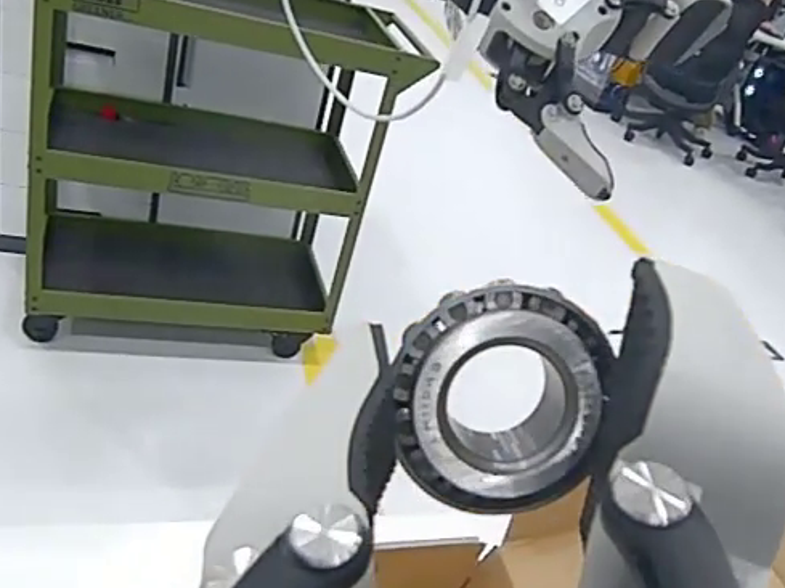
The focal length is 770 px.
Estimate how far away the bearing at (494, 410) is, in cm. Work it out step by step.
Real size ≈ 3.6 cm
Opposite edges: (474, 513), (520, 285)
Size in pixels = √((520 - 474)² + (513 - 285)²) = 233 px
Depth = focal length × real size / size in pixels = 770 × 3.6 / 233 = 11.9 cm
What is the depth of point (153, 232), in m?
1.77
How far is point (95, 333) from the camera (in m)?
1.64
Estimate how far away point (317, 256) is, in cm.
188.1
